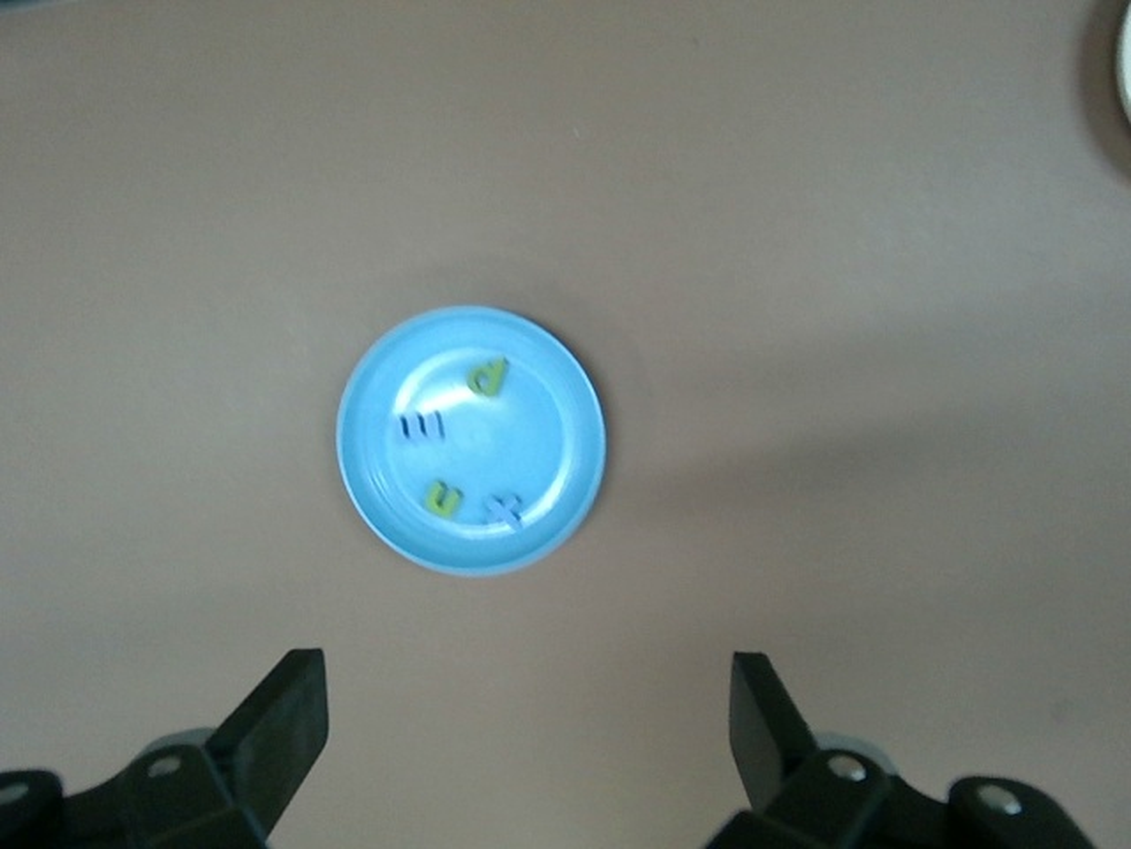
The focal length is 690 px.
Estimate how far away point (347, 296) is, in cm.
52.8
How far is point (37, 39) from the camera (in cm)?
51.1
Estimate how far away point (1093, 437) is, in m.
0.53
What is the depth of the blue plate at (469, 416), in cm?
52.2
